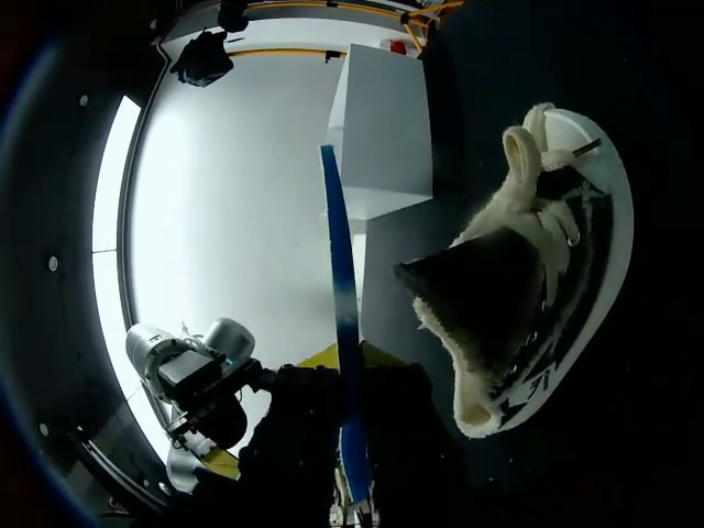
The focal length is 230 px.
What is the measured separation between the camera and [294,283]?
5.081 feet

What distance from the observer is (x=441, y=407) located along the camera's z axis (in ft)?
0.855

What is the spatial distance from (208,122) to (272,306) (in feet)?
4.762

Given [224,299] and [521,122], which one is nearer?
[521,122]

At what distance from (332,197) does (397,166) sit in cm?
23.6

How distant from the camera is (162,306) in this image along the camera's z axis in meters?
1.354

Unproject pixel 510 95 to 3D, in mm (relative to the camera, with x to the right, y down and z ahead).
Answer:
(158, -167, 146)

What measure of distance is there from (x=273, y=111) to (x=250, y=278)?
1181 millimetres

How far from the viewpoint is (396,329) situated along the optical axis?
45.1cm

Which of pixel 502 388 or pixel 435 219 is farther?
pixel 435 219

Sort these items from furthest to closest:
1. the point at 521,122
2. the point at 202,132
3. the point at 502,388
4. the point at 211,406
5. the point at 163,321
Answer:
the point at 163,321, the point at 202,132, the point at 211,406, the point at 521,122, the point at 502,388

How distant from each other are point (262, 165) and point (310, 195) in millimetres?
395

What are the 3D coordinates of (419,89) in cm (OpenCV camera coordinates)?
(11.2, -29.4, 30.6)

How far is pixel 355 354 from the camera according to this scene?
86mm

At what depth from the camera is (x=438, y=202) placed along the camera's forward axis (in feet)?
1.018

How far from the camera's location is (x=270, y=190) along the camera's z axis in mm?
1408

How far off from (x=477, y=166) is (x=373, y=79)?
22.5 cm

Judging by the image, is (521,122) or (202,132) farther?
(202,132)

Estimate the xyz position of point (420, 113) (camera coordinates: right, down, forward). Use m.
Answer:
(0.108, -0.238, 0.309)

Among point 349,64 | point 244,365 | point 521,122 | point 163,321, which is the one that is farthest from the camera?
point 163,321

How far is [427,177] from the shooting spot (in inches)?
12.59

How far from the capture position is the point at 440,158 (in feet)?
0.970

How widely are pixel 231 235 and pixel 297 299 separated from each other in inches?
25.08
